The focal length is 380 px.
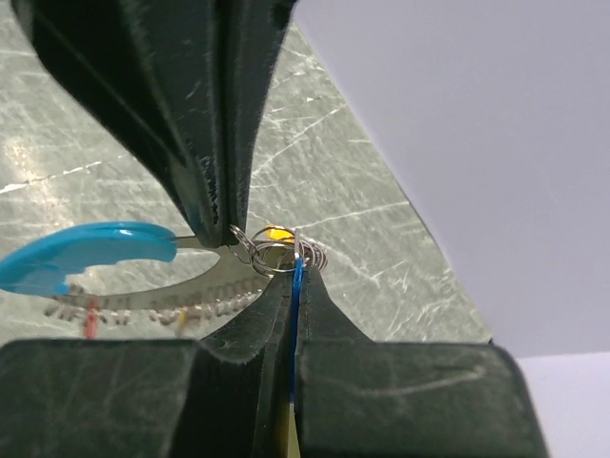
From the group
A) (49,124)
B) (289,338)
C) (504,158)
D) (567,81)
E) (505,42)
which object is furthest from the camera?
(504,158)

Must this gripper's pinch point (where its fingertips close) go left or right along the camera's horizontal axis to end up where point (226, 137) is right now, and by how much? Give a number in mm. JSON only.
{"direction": "left", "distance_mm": 18}

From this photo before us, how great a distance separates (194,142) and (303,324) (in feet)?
0.172

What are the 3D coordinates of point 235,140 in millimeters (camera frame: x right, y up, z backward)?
(-21, 24, -103)

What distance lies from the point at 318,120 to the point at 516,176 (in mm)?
363

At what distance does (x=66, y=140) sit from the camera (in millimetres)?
465

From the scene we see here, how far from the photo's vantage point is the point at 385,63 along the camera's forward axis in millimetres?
708

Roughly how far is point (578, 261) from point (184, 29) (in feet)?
2.314

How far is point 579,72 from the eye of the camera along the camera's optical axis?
0.509 meters

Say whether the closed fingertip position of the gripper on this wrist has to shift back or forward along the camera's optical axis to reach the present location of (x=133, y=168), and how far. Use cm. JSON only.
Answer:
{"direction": "forward", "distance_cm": 34.9}

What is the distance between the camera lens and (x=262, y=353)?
6.7 cm

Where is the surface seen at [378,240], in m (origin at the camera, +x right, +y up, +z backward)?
(0.123, -0.026, -0.693)

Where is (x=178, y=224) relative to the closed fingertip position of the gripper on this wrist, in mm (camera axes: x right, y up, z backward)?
(-174, 22, -355)

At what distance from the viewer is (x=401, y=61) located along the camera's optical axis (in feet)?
2.247

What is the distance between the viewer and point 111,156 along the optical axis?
0.487 metres

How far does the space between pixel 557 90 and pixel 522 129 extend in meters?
0.071

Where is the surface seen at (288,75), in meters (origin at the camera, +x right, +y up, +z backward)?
(-0.046, 0.290, -0.719)

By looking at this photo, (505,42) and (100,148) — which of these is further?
(505,42)

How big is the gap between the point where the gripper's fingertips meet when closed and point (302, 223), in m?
0.465

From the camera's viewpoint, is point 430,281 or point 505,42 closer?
point 505,42

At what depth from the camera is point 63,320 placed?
1.312 ft

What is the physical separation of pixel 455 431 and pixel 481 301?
0.812m

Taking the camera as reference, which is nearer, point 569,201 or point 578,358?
point 569,201

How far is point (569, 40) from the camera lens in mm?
503

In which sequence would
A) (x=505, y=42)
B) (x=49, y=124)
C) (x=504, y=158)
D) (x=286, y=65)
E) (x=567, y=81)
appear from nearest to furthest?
(x=49, y=124) < (x=567, y=81) < (x=505, y=42) < (x=504, y=158) < (x=286, y=65)

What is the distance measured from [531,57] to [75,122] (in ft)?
2.093

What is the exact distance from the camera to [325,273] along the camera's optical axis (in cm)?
60.4
